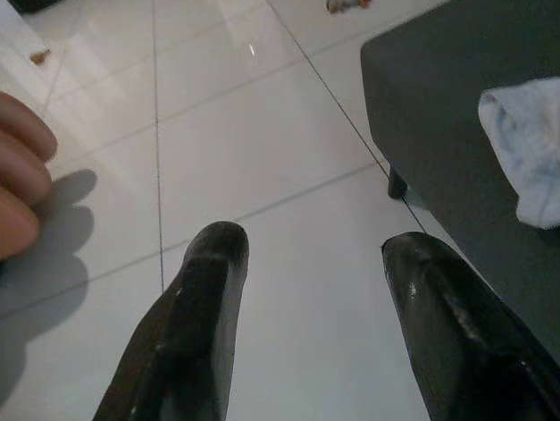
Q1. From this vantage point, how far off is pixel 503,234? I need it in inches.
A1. approx. 14.9 in

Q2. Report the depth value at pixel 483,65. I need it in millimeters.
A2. approx. 387 mm

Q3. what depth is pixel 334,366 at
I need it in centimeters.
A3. approx. 62.0 cm

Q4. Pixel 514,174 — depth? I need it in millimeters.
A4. approx. 315 mm

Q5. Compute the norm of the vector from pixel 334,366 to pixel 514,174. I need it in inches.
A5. approx. 17.3 in

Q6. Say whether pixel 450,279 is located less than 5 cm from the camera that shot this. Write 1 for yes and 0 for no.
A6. 0

